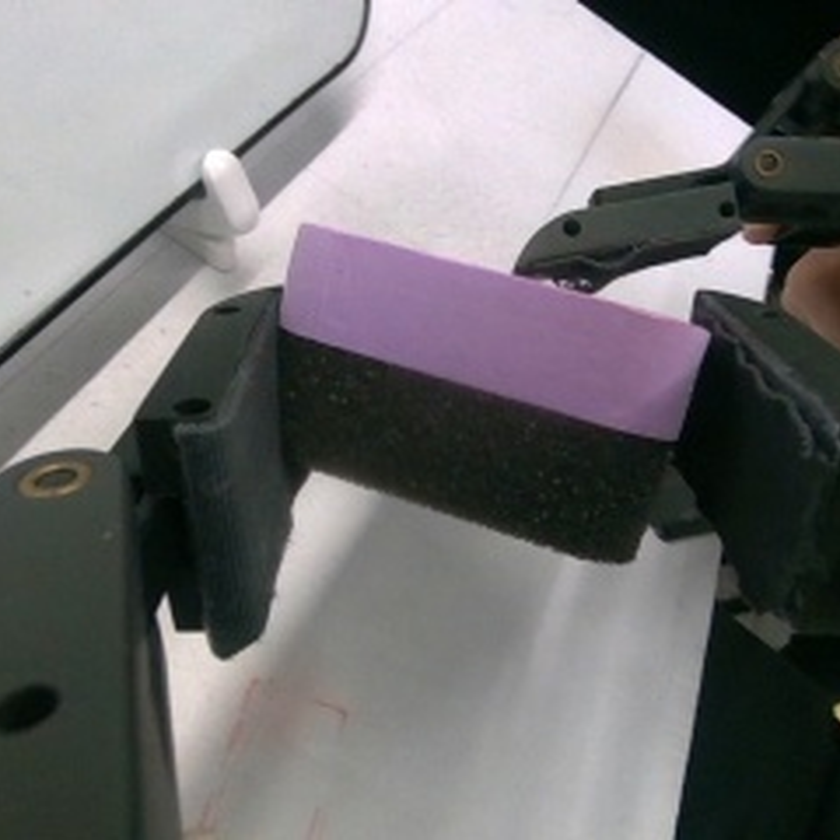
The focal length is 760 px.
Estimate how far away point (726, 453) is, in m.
0.10
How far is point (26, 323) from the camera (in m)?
0.16
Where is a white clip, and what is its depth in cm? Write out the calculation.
Pixel: (215, 218)
Endpoints: (198, 196), (253, 227)
Span in pixels = √((253 - 198)² + (227 - 196)²) = 63 px
Actual span ≈ 1.6 cm
Distance from the camera = focal length · actual span / span in pixels = 760 · 1.6 / 63 = 19.3 cm
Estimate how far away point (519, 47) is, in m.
0.37
